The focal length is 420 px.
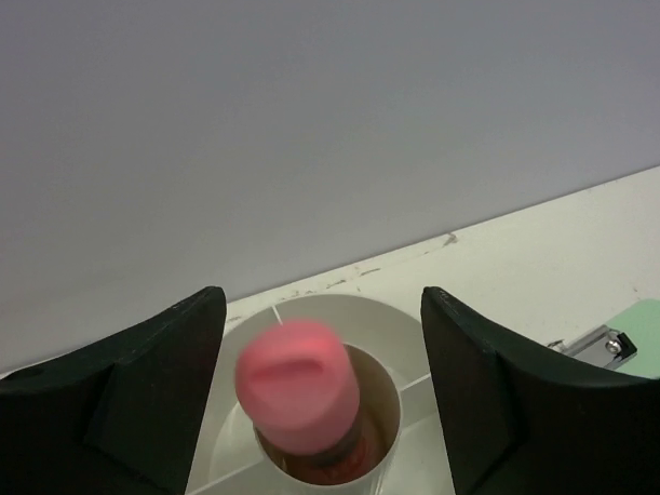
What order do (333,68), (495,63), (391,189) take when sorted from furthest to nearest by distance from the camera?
1. (391,189)
2. (495,63)
3. (333,68)

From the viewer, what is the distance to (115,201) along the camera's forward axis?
0.25 metres

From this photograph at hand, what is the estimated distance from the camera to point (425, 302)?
14.5 cm

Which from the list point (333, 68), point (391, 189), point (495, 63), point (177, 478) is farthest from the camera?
point (391, 189)

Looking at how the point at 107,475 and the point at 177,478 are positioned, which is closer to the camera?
the point at 107,475

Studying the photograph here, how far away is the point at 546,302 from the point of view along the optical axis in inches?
13.35

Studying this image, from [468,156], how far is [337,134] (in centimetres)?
12.0

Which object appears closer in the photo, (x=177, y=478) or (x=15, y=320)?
(x=177, y=478)

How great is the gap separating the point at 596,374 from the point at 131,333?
0.10 metres

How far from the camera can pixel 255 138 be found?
252mm

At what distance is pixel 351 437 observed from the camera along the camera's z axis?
0.15 meters

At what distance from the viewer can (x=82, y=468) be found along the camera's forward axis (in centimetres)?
7.1

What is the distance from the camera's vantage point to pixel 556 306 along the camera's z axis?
336mm

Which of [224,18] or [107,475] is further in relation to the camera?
[224,18]

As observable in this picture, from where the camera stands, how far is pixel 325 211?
318 mm

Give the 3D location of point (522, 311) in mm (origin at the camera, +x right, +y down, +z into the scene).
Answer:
(154, 51, 334)

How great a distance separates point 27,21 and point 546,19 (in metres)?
0.28

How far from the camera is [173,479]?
0.11 meters

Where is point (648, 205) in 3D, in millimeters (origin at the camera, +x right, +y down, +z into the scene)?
(318, -42, 411)

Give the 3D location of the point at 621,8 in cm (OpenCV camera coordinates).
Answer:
(19.7, -16.2, 28.0)

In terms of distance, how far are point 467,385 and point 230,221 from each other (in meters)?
0.22

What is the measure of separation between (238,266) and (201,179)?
0.09 meters

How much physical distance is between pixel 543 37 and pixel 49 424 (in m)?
0.33
